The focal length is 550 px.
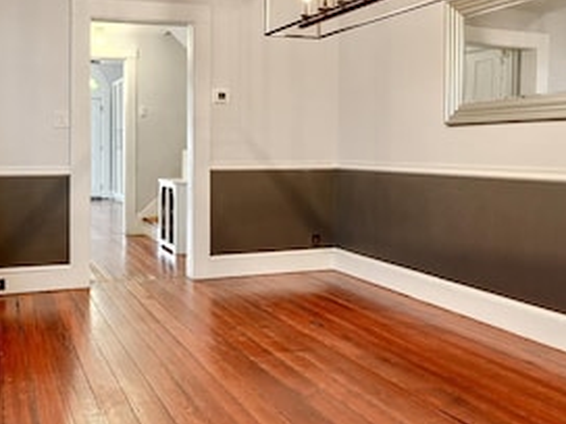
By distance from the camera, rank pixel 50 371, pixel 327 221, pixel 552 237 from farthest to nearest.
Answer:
pixel 327 221 → pixel 552 237 → pixel 50 371

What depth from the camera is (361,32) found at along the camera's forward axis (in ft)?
15.2

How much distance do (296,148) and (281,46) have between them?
89 cm

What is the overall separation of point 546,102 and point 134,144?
4536 millimetres

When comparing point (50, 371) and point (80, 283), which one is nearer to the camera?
point (50, 371)

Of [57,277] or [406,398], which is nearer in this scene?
[406,398]

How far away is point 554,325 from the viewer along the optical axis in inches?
138

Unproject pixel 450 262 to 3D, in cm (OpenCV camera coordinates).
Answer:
(104, 30, 408)

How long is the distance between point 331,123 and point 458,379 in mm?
2568

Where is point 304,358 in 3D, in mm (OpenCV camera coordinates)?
(71, 741, 3085)

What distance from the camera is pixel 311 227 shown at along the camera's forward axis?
16.4 ft

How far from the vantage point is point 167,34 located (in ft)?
21.6

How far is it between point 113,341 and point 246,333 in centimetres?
78

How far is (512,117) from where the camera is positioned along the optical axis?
3583mm

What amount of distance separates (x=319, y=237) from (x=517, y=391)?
2.34 m

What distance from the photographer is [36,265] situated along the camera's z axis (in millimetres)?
3956

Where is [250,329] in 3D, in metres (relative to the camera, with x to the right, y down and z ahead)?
(-0.23, 0.69, 3.47)

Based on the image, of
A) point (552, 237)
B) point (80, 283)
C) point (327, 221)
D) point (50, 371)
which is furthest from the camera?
point (327, 221)

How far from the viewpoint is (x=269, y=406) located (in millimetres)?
2526

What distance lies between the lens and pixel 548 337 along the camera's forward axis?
3543mm

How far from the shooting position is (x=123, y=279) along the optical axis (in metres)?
4.46

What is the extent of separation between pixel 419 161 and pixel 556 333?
1.34 meters
